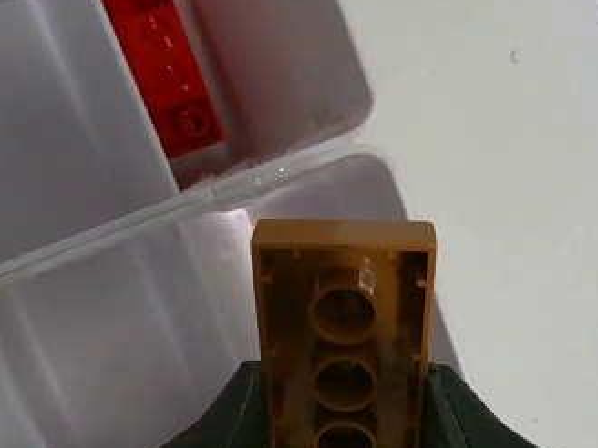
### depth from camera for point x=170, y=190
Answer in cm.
about 17.4 cm

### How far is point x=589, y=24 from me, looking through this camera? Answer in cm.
about 35.3 cm

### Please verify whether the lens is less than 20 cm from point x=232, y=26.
no

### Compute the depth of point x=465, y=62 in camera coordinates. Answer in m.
about 0.330 m

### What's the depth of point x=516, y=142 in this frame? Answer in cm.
about 33.7 cm

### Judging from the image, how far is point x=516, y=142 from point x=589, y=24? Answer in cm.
about 7.5 cm

